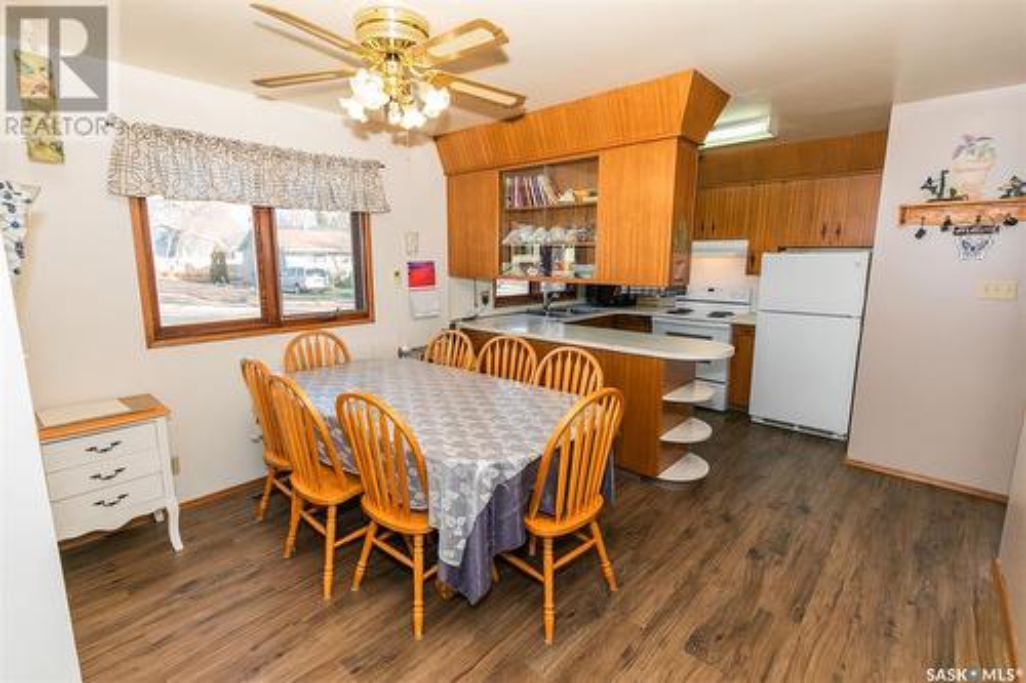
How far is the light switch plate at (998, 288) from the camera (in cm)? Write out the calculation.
Endpoints: (978, 290), (1018, 290)
True size ≈ 23.0 cm
Apparent size = 1018 - 978 = 40 px
Focal length ≈ 470 px
Depth = focal length · true size / apparent size = 470 · 23.0 / 40 = 270.2 cm
